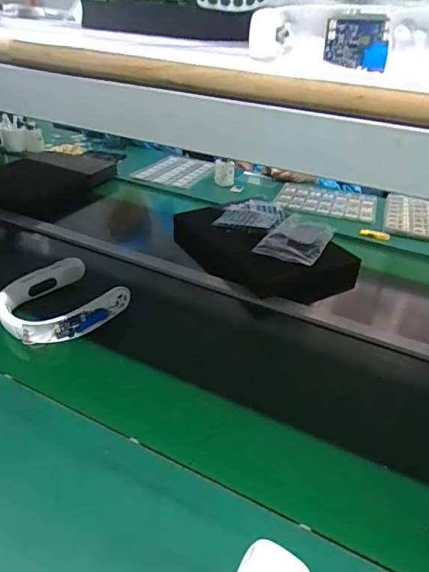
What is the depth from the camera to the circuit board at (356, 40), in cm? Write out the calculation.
Opposite edges: (324, 44), (389, 44)
Actual size parallel to the image plane ≈ 5.8 cm
Size in pixels = 389 − 324 = 65 px
Focal length ≈ 430 px
Depth = focal length × actual size ÷ size in pixels = 430 × 5.8 ÷ 65 = 38.4 cm
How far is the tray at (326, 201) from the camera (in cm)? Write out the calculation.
Opposite edges: (277, 194), (376, 211)
Actual size parallel to the image plane ≈ 33.5 cm
Size in pixels = √((376 − 277)² + (211 − 194)²) = 100 px
Depth = focal length × actual size ÷ size in pixels = 430 × 33.5 ÷ 100 = 144.1 cm
